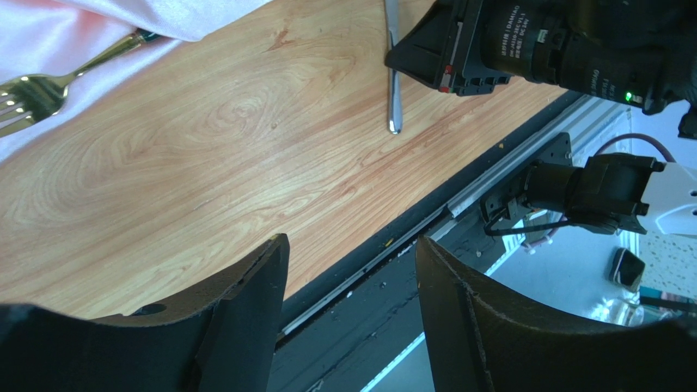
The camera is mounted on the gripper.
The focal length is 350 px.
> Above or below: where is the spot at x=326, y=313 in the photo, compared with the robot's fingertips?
In the photo, the spot at x=326, y=313 is below the robot's fingertips.
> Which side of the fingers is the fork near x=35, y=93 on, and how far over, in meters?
For the fork near x=35, y=93: 0.18 meters left.
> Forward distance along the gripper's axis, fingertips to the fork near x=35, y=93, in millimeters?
Around 93 millimeters to go.
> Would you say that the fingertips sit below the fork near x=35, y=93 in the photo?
Yes.
